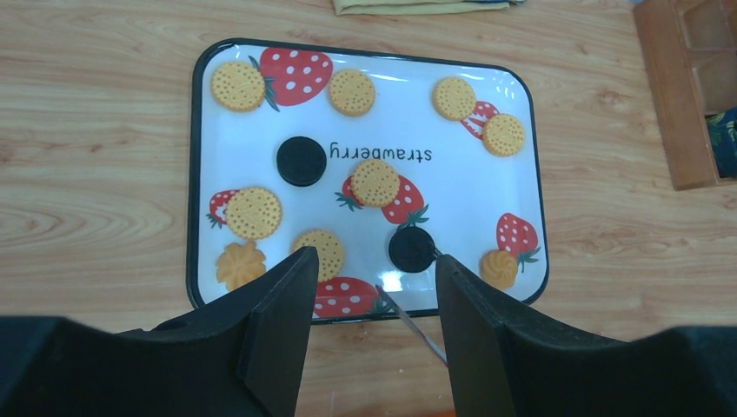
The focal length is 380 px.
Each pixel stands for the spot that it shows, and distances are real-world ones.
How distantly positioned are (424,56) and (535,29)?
162 mm

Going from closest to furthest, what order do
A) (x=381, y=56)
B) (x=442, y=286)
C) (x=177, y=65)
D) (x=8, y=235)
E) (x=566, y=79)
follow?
(x=442, y=286), (x=8, y=235), (x=177, y=65), (x=381, y=56), (x=566, y=79)

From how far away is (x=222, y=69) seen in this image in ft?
1.136

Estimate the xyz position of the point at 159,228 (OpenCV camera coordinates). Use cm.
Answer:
(-18.7, 1.4, 32.4)

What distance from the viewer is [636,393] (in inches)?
1.52

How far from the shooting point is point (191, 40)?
1.161 feet

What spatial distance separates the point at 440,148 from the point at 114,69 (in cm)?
31.6

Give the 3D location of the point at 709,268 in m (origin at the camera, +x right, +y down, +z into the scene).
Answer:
(0.433, 0.073, 0.479)

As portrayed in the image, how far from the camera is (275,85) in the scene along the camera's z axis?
1.194 feet

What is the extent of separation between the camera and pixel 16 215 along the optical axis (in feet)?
0.978

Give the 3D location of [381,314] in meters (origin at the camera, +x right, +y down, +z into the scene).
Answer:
(0.006, 0.096, 0.356)

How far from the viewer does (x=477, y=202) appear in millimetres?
403

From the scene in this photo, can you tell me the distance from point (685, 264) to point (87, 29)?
0.704 meters

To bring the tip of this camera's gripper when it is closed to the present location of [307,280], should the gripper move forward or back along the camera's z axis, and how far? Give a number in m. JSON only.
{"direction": "back", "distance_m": 0.019}

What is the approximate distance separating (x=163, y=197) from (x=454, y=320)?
1.001 feet

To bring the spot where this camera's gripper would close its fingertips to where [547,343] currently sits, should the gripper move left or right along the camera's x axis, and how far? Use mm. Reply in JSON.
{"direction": "right", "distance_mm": 28}

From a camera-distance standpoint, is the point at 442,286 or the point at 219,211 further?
the point at 219,211

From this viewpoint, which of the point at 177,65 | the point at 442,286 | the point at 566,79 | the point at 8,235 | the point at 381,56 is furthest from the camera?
the point at 566,79

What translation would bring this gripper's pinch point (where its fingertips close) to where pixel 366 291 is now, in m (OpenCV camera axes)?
(-0.008, 0.057, 0.208)

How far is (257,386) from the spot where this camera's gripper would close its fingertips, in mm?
76

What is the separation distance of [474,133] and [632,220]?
235mm

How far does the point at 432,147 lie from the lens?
15.69 inches

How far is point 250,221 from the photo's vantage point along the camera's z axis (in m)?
0.337

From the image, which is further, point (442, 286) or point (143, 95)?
point (143, 95)

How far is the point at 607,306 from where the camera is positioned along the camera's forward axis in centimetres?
43.1

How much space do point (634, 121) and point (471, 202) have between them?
0.896 ft

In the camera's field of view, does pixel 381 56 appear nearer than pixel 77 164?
No
